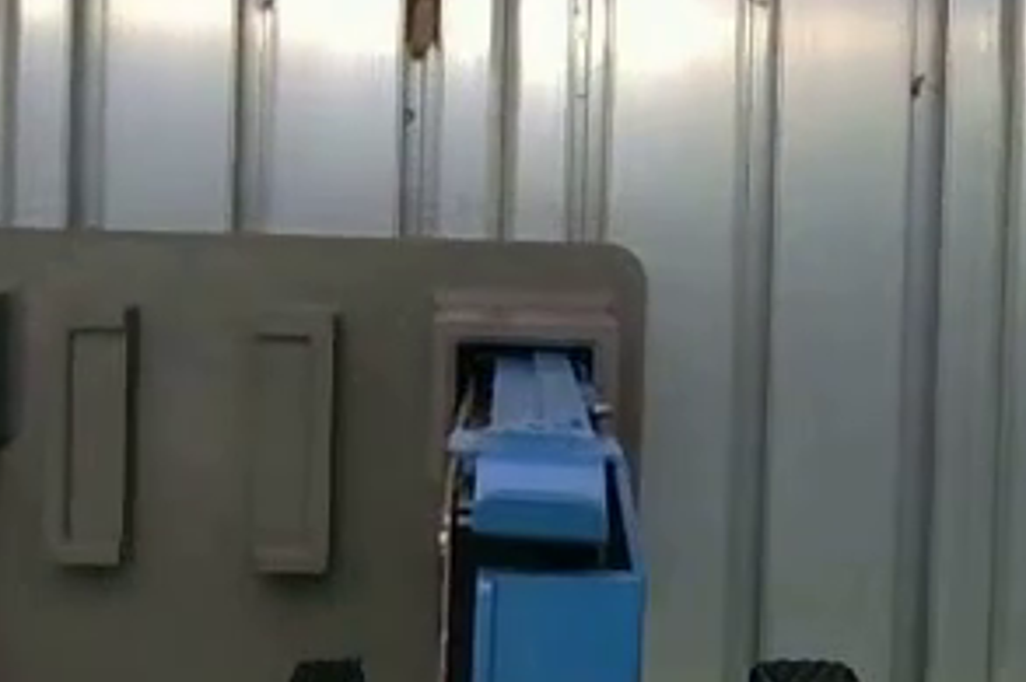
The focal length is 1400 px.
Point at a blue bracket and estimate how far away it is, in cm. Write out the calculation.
Pixel: (558, 638)
Edge pixels: (477, 574), (638, 565)
Span in pixels = sqrt((638 - 477)^2 + (574 - 565)^2) = 161 px
Actual span ≈ 2.0 cm
Distance from the camera = focal length * actual span / span in pixels = 1400 * 2.0 / 161 = 17.4 cm
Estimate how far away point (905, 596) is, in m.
0.33
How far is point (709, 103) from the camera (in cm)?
33.1
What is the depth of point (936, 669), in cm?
33.0
